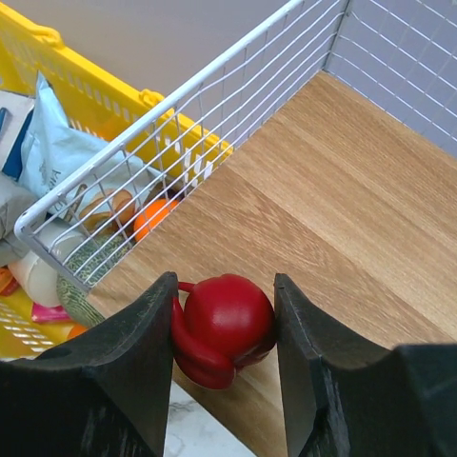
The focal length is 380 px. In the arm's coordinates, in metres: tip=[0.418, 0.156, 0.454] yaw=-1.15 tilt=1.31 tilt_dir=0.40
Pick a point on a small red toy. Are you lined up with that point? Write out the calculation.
Small red toy: at (224, 333)
Spot straight below the gripper: (227, 279)
Offset right in the image ≈ -0.002 m
Offset up in the image ≈ -0.024 m
Image right, in the arm's axes = (cos(yaw), sin(yaw)) = (cos(-1.15), sin(-1.15)) = (0.408, -0.913)
Image up, in the arm's axes = (-sin(yaw), cos(yaw)) = (0.913, 0.408)
Move = offset right × image right + offset up × image up = -0.002 × (0.408, -0.913) + (-0.024) × (0.913, 0.408) = (-0.023, -0.008) m
Target = tip + move = (0.418, 0.156) + (-0.023, -0.008) = (0.395, 0.148) m
Length of the move = √((-0.023)² + (-0.008)²) = 0.024 m
Lined up (within 0.02 m)? 0.024 ≥ 0.02, so no
